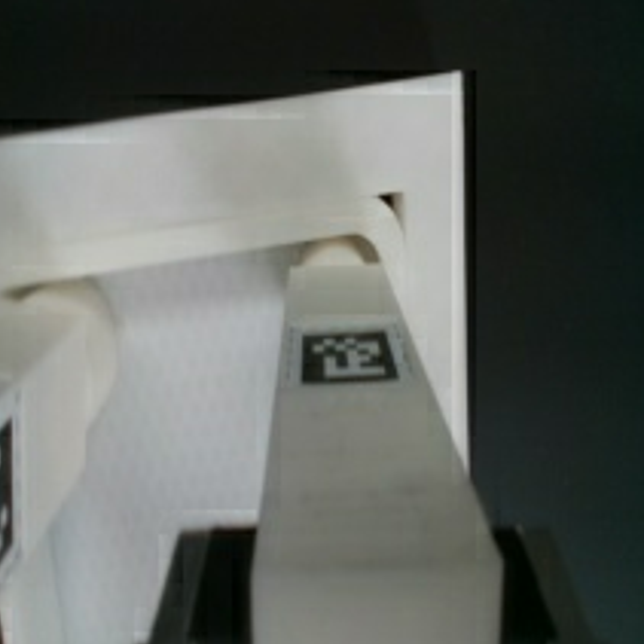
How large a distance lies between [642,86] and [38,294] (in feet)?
0.746

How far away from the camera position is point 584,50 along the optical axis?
18.5 centimetres

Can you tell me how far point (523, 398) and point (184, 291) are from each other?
0.142 metres

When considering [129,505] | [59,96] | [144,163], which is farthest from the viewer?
[129,505]

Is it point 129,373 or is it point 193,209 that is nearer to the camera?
point 193,209

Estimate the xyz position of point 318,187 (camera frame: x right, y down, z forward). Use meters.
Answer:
(-0.001, -0.025, 0.161)

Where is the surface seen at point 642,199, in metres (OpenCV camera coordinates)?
(0.130, -0.028, 0.193)

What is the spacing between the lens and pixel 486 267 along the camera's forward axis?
0.194 metres

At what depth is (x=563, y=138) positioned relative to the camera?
18.9cm

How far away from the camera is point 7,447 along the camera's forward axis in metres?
0.122

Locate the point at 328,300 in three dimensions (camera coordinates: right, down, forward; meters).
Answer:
(0.002, -0.003, 0.125)

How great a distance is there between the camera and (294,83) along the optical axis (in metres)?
0.183

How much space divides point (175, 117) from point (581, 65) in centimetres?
15.2

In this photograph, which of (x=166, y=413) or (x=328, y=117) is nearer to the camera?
(x=328, y=117)

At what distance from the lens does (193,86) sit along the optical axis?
18.1 cm

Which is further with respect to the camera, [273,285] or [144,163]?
[273,285]

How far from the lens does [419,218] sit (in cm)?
16.3

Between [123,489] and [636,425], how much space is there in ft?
0.712

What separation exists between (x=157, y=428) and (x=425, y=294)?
0.110 metres

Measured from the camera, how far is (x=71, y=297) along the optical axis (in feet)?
0.552

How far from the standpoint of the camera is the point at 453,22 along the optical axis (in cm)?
18.2

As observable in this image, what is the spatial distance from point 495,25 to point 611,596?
154 mm

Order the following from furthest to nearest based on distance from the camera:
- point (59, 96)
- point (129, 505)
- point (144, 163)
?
point (129, 505), point (59, 96), point (144, 163)
